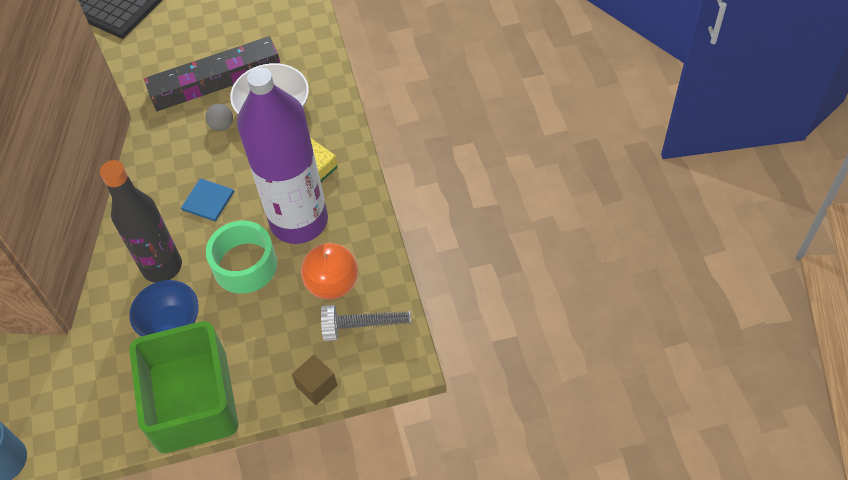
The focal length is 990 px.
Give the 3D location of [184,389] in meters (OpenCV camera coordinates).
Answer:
(-0.321, 0.200, 1.329)

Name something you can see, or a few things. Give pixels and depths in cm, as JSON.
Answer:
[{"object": "box", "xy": [208, 73], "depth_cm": 159.1}, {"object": "bowl", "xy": [163, 307], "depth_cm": 139.7}]

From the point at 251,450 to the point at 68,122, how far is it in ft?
2.797

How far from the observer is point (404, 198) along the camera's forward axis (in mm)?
2285

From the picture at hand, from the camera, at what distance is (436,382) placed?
132.0 centimetres

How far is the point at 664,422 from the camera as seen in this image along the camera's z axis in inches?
77.26

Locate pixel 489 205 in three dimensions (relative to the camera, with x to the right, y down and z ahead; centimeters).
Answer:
(14.9, -7.9, 226.3)

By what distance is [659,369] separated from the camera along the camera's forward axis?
202.4cm

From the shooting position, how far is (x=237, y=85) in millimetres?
1578

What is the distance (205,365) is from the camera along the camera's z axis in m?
1.346

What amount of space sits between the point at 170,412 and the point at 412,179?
111.1cm

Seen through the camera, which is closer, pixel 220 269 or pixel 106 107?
pixel 220 269

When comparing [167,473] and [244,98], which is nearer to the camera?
[244,98]

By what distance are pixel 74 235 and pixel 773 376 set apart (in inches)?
54.04

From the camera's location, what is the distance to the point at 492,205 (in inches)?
89.10

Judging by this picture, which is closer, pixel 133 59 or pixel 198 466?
pixel 133 59

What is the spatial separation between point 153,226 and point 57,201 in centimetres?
13.6

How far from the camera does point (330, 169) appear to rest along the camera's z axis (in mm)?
1507
